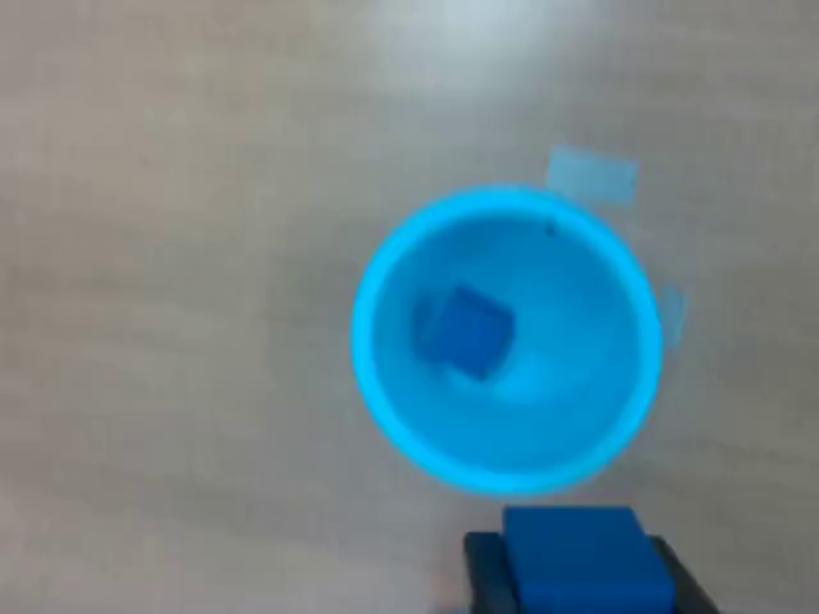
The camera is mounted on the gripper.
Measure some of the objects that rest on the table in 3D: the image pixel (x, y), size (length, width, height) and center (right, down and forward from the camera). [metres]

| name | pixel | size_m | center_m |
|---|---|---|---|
| blue bowl | [506, 340] | [0.101, 0.096, 0.075] | [0.037, 0.005, 0.287] |

